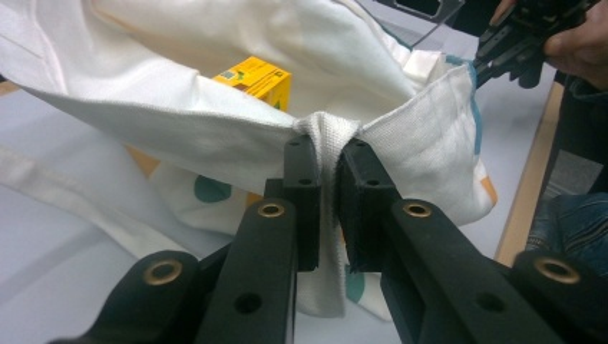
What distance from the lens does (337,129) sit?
0.380ft

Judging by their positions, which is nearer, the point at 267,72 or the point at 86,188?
the point at 267,72

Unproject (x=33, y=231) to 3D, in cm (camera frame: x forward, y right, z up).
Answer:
(24.4, -21.4, -4.7)

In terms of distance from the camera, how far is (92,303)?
21.4 cm

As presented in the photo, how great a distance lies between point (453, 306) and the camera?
51mm

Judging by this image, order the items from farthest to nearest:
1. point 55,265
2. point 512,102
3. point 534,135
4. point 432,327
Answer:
point 512,102, point 534,135, point 55,265, point 432,327

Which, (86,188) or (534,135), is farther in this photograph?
(534,135)

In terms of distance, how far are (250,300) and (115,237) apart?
243mm

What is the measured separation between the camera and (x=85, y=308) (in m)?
0.212

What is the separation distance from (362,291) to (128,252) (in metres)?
0.184

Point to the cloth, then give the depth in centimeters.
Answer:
(329,135), 11.5 centimeters

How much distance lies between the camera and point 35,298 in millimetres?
213

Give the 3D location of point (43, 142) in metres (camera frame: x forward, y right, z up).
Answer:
(0.307, -0.259, 0.030)

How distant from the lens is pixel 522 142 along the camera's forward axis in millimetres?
401

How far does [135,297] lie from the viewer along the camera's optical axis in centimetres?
5.4

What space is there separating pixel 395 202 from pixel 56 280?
0.256 metres

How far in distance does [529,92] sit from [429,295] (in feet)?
1.864

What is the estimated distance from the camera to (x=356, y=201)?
86 millimetres
